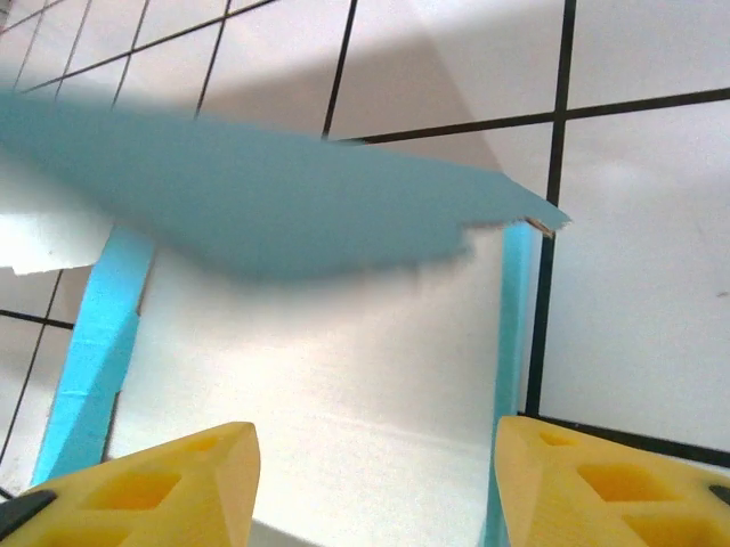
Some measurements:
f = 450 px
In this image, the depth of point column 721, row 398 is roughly 0.111 m.
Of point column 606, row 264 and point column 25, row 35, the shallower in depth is point column 606, row 264.
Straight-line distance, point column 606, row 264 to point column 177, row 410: 0.185 m.
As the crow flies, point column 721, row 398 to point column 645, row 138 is 0.077 m.
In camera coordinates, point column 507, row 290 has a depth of 0.144 m.
